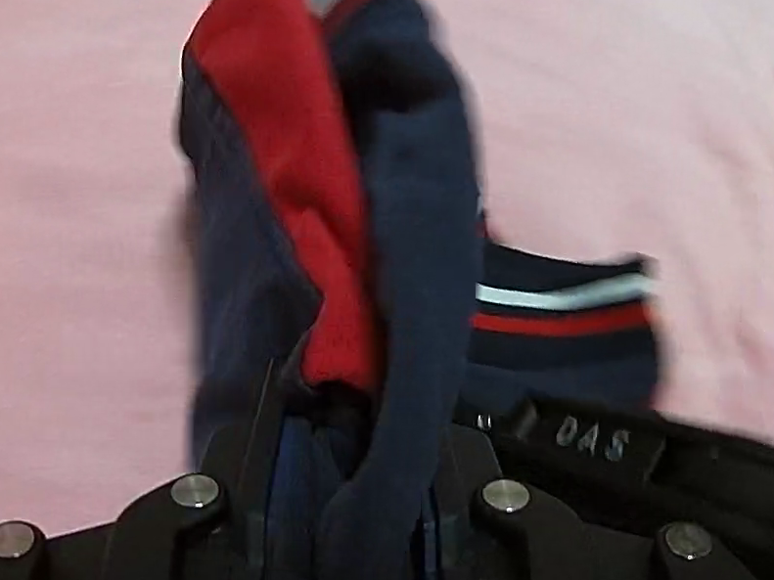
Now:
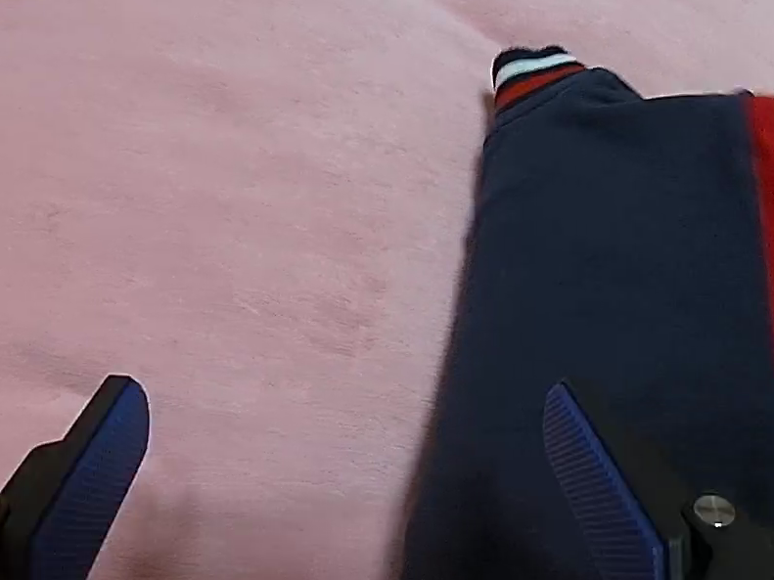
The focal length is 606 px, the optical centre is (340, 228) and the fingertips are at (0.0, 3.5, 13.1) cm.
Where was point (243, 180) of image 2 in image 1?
[67, 264]
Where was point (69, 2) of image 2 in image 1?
out of view
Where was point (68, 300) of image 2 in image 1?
out of view
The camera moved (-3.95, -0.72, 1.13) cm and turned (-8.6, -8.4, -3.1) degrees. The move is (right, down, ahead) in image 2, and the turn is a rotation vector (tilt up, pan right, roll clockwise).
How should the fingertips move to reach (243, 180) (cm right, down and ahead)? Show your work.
Same point in image 1: (67, 264)
Lens distortion: too large to triangulate
Depth by eye ≈ 23.3 cm
Right of the camera = (x − centre x) × depth ÷ focal length = (243 − 340) × 23.3 ÷ 606 = -3.7 cm
Down from the camera = (y − centre y) × depth ÷ focal length = (180 − 228) × 23.3 ÷ 606 = -1.8 cm
Offset = (right, down, depth) − fingertips = (-3.7, -1.8, 23.3) − (0.0, 3.5, 13.1) = (-3.7, -5.3, 10.2) cm
Is that point where the fingertips would close? no
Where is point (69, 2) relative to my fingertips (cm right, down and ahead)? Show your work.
Same point in image 1: out of view, so can't triangulate
Depth by eye ≈ 27.5 cm
Right of the camera ≈ -14.0 cm
Down from the camera ≈ -11.7 cm
Offset = (right, down, depth) − fingertips = (-14.0, -11.7, 27.5) − (0.0, 3.5, 13.1) = (-14.0, -15.2, 14.4) cm
Is that point where the fingertips would close? no
